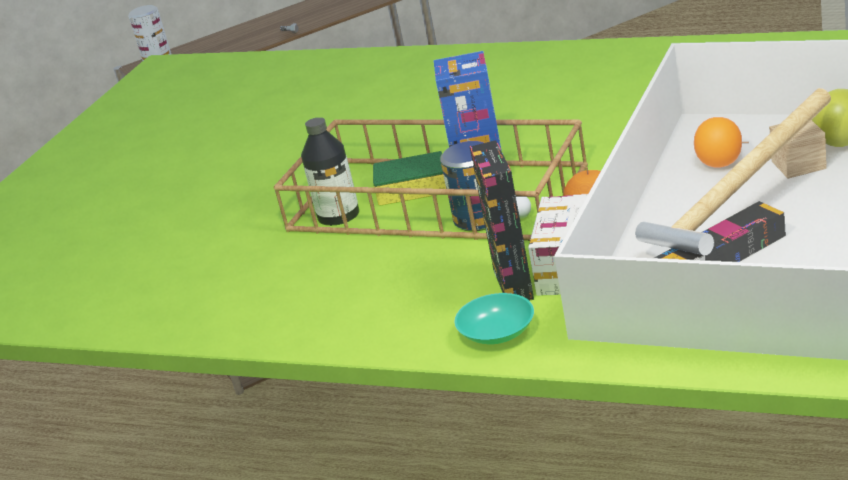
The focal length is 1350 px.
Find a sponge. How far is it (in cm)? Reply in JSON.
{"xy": [408, 176], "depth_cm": 200.6}
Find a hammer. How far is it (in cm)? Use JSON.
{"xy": [688, 224], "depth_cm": 169.3}
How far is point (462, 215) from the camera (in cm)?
189.6
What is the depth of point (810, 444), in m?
2.76
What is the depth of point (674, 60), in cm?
203.8
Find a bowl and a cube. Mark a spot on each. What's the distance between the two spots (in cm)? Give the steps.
Bowl: pixel (494, 318), depth ≈ 170.3 cm
Cube: pixel (802, 152), depth ≈ 184.7 cm
Gap in the image plane ≈ 48.2 cm
Depth gap = 184.7 − 170.3 = 14.4 cm
Distance = √(gap in the image plane² + depth gap²) = √(48.2² + 14.4²) = 50.3 cm
